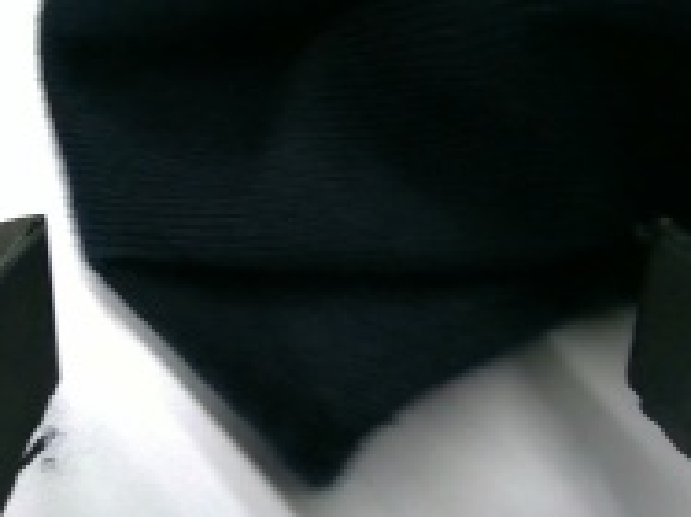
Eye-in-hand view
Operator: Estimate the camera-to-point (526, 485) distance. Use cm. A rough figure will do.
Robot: About 11 centimeters.
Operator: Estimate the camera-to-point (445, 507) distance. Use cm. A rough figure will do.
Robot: About 11 centimeters.
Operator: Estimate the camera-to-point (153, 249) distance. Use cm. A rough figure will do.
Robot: About 13 centimeters.
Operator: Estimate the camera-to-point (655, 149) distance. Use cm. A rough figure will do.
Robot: About 9 centimeters.
